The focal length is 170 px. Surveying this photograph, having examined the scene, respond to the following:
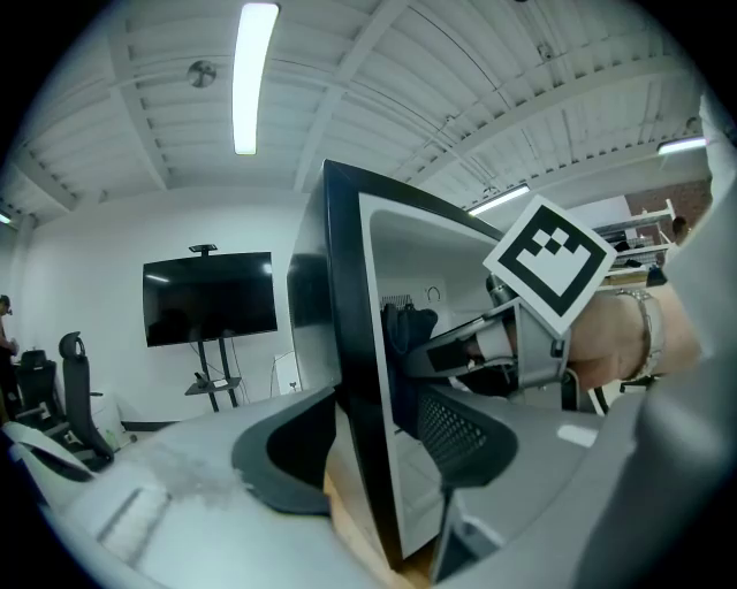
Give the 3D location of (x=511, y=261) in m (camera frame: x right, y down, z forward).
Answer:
(0.084, -0.023, 0.089)

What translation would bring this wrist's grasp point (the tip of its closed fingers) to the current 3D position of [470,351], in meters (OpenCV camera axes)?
(0.067, -0.013, 0.013)

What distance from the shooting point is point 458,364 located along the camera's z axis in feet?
0.413

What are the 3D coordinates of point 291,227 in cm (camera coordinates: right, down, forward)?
(-101.7, -89.2, 193.5)

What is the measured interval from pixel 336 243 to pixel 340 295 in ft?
0.098

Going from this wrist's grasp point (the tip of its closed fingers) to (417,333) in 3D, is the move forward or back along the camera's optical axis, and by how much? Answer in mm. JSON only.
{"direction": "forward", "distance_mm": 68}

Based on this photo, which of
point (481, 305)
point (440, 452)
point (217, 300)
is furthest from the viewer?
point (217, 300)

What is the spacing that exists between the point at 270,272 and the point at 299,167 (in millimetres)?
1272

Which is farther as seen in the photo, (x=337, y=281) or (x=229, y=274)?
(x=229, y=274)

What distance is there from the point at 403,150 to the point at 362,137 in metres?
0.533

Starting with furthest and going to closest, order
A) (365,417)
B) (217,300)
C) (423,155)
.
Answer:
(423,155) > (217,300) > (365,417)

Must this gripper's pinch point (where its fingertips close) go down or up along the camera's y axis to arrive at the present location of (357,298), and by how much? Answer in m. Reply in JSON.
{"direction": "up", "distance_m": 0.054}

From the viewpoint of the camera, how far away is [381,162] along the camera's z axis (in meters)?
1.894

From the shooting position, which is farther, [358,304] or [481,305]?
[481,305]

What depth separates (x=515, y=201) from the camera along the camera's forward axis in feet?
7.869

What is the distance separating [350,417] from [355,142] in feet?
7.578

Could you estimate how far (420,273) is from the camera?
1.235 feet

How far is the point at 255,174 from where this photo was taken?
5.331 feet

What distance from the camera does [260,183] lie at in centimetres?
173.5

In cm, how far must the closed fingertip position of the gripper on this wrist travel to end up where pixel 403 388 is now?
6.7

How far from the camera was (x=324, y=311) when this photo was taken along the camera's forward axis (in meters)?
0.101

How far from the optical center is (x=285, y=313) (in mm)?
1753

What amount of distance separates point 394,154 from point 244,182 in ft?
6.236

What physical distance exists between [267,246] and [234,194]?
0.840m

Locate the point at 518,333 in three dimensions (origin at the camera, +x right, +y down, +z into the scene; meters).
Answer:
(0.087, 0.020, 0.086)

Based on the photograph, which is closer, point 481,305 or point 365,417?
point 365,417

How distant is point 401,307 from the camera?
37.8cm
